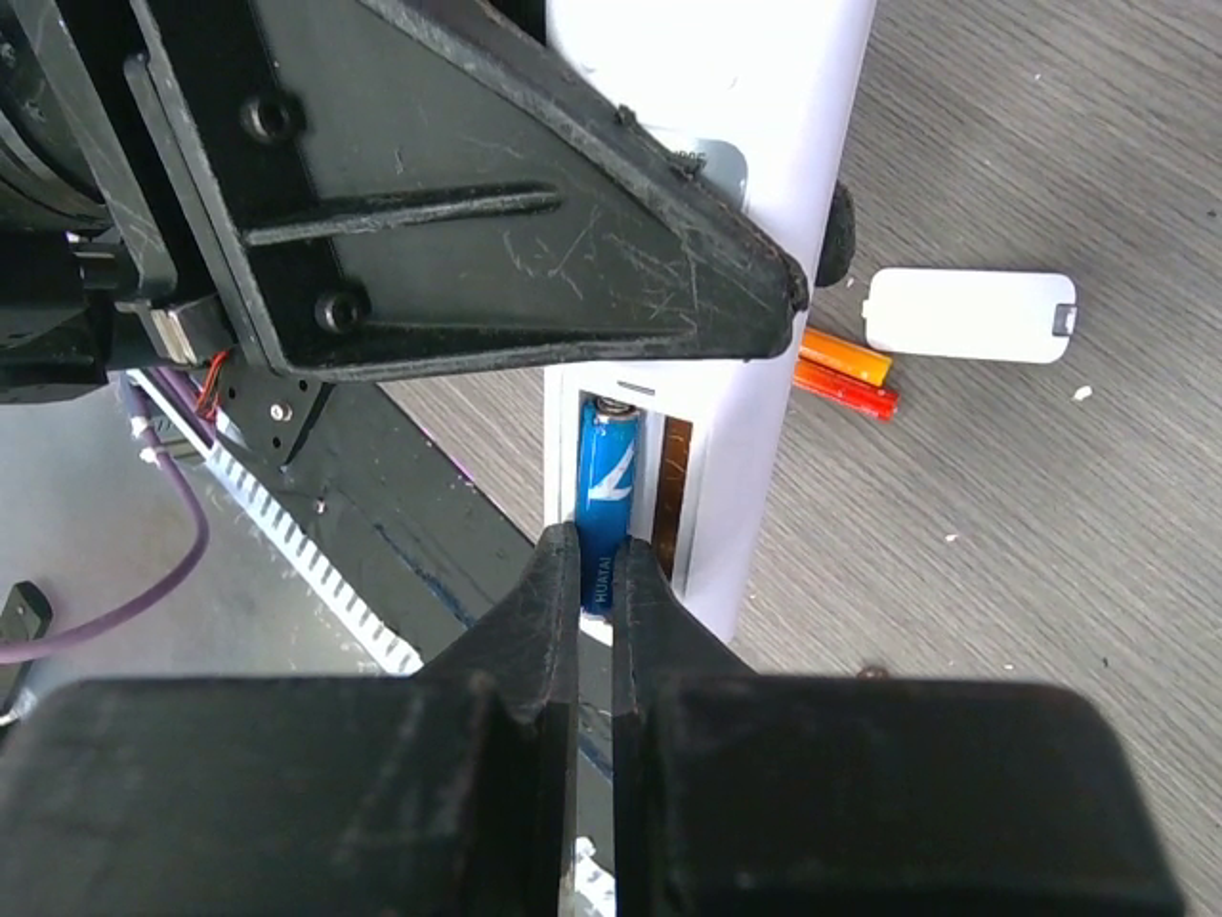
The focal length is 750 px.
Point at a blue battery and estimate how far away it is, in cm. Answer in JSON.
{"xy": [608, 421], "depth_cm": 12.9}
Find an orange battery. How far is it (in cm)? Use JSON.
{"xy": [829, 352], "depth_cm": 25.5}
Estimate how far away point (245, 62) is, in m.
0.104
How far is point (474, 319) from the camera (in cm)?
11.7
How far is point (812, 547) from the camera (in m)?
0.281
